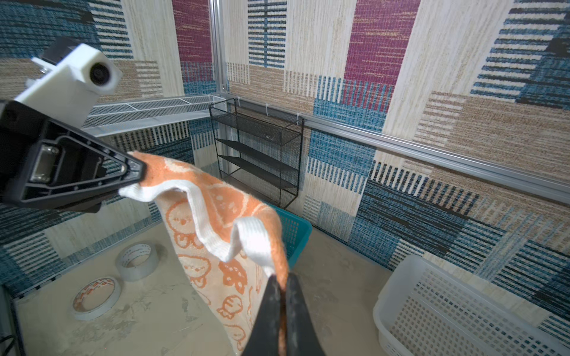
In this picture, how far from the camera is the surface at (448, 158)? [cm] 44.9 centimetres
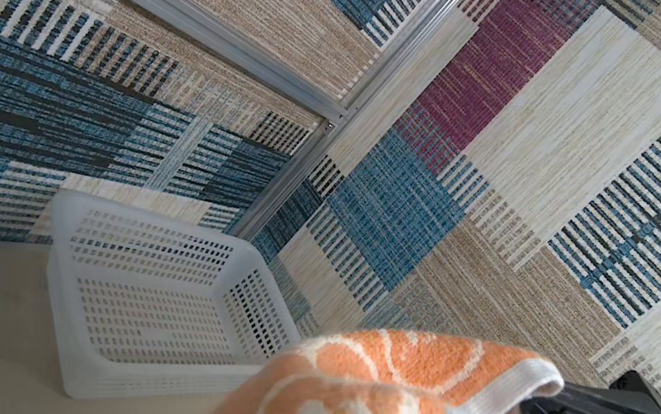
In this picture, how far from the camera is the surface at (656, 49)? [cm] 62.4 centimetres
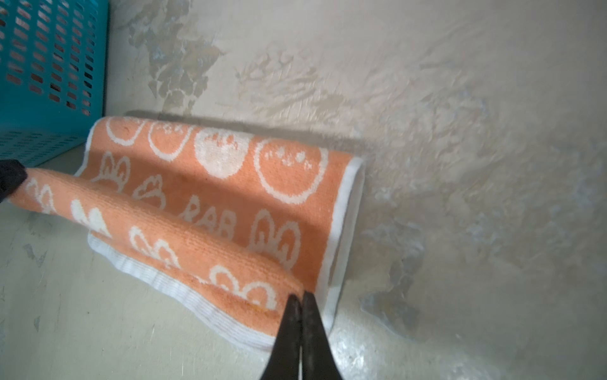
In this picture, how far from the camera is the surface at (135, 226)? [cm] 13.2 centimetres
